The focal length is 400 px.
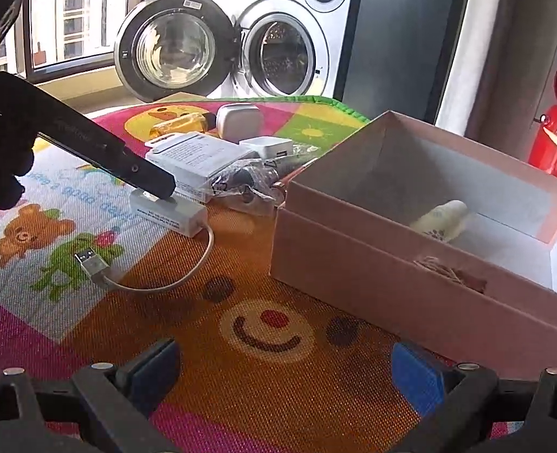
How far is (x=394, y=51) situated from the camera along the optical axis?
117.2 cm

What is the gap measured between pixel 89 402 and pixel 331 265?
0.555 ft

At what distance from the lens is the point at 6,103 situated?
0.527 ft

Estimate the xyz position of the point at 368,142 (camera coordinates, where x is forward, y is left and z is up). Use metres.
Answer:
(0.328, -0.075, 0.070)

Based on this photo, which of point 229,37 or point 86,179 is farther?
point 229,37

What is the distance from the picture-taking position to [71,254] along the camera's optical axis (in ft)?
0.806

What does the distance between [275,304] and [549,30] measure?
1360 millimetres

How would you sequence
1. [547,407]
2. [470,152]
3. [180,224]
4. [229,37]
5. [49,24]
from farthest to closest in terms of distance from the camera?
[49,24], [229,37], [470,152], [180,224], [547,407]

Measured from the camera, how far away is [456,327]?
197 millimetres

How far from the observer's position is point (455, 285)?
18.8 cm

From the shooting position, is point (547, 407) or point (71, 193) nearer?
point (547, 407)

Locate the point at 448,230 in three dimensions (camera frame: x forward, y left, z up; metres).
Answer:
(0.283, -0.127, -0.002)

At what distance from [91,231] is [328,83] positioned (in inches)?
49.63

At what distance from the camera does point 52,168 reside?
32.8 centimetres

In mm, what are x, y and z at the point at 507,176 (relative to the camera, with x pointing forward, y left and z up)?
(324, -208, 48)

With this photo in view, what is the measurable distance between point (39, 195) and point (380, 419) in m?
0.299

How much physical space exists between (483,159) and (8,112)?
1.183 ft

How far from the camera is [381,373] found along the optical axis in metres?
0.200

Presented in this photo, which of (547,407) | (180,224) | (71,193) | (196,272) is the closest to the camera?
(547,407)

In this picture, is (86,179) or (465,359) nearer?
(465,359)

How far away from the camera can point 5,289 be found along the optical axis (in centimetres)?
21.1

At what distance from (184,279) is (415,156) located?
9.57 inches

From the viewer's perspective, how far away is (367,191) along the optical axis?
1.160ft
